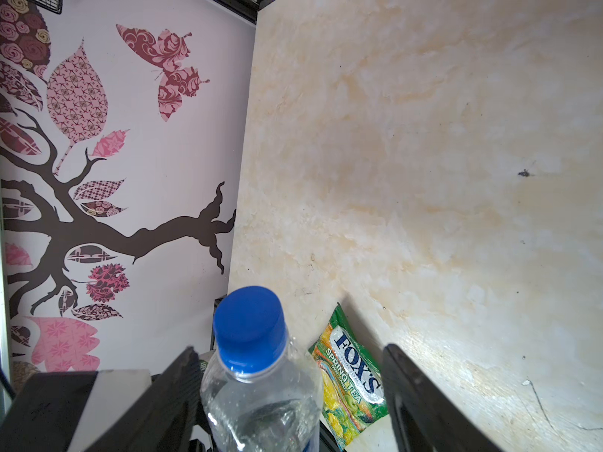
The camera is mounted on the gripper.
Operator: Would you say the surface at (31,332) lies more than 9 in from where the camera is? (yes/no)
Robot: yes
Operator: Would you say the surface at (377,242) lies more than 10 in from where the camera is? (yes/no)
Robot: yes
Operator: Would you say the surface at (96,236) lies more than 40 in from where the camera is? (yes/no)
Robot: no
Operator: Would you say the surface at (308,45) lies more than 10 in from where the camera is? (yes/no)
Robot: yes
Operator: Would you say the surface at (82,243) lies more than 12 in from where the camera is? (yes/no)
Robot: yes
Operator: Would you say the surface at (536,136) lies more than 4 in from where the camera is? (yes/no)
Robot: yes
